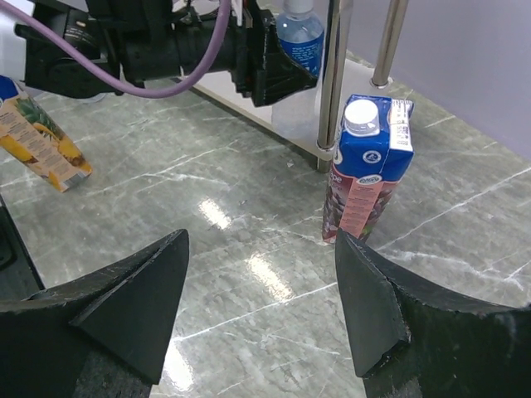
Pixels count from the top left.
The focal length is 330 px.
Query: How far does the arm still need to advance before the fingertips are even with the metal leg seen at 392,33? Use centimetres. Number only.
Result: 39.6
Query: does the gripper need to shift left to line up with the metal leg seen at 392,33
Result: No.
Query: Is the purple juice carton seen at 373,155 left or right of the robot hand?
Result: right
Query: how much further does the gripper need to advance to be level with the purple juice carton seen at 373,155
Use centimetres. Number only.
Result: 13.8
